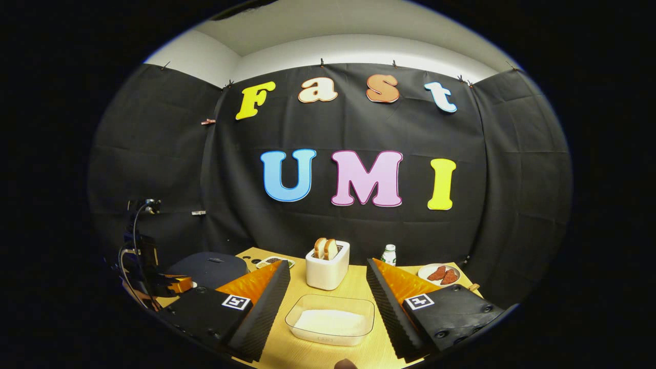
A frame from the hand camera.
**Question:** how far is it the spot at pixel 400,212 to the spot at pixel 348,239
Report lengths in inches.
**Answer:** ~12.2in

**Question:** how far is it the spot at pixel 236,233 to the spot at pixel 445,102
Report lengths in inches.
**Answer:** ~64.8in

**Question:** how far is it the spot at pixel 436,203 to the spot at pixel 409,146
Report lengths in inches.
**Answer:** ~14.9in

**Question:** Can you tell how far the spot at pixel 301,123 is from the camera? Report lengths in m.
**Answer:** ~0.849m

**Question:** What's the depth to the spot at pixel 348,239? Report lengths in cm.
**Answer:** ~81.6cm

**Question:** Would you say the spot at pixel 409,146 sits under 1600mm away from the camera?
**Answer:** Yes

